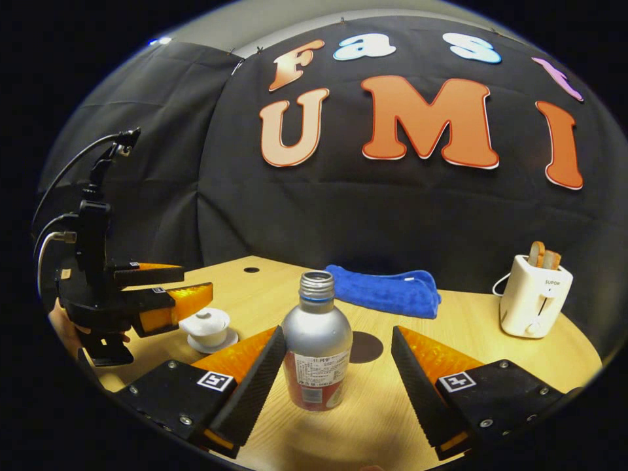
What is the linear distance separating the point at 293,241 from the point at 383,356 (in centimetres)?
52.6

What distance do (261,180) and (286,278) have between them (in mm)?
407

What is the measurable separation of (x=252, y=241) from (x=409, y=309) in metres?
0.644

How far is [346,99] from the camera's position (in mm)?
510

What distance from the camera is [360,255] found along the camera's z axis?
610 mm

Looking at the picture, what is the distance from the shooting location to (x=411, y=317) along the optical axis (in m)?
0.386

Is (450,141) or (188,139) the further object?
(188,139)

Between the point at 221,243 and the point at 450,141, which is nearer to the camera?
the point at 450,141

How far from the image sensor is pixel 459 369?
6.7cm

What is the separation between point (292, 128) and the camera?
24.92 inches

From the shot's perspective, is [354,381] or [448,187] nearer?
[354,381]

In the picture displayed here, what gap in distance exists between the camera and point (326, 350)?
0.128 meters

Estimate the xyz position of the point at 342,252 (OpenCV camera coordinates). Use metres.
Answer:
(0.087, 0.058, 0.638)

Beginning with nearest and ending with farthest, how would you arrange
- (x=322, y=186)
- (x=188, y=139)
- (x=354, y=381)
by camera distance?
1. (x=354, y=381)
2. (x=322, y=186)
3. (x=188, y=139)

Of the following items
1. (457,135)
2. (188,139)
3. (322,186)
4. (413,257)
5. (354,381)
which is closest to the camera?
(354,381)

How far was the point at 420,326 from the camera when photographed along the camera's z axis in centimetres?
34.5

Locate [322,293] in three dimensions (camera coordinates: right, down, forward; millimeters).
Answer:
(5, 44, 137)

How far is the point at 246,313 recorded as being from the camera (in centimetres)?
41.0

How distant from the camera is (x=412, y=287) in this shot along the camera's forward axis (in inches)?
19.11

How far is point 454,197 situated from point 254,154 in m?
0.708

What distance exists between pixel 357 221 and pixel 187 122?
1018mm

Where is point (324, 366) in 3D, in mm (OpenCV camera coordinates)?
(4, 111, 130)

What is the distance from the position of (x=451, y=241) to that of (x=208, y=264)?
1.014 m
